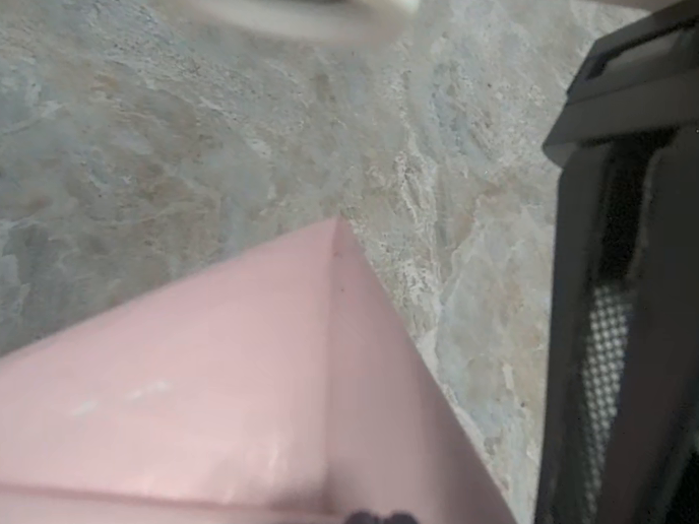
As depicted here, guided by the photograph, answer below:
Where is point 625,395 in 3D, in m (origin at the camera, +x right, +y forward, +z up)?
(0.035, 0.088, -0.015)

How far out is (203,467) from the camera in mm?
100

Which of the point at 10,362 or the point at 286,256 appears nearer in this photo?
the point at 10,362

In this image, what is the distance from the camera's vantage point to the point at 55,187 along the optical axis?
9.82 inches

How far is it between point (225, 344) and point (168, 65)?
21.3 centimetres

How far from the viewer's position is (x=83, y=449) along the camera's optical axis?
95 mm

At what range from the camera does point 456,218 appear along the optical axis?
12.93 inches

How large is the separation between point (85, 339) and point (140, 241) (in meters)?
0.161

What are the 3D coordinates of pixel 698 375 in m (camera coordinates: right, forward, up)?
(0.039, 0.077, -0.011)

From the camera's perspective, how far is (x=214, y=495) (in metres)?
0.100

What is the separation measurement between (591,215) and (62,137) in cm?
21.4

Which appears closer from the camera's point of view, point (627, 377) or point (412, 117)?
point (627, 377)

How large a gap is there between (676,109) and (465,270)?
0.759 feet

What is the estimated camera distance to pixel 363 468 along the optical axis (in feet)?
0.363

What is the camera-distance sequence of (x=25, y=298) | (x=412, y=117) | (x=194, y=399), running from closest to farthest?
(x=194, y=399), (x=25, y=298), (x=412, y=117)

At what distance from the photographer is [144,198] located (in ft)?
0.863

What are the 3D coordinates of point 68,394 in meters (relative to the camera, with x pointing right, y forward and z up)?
(-0.037, 0.097, -0.016)

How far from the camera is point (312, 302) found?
0.384 ft

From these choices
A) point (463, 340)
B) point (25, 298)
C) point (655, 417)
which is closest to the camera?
point (655, 417)

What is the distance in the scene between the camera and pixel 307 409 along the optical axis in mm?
110

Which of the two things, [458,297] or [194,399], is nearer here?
[194,399]

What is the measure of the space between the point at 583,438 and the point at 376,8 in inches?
2.46

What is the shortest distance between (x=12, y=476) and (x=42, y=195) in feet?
0.578
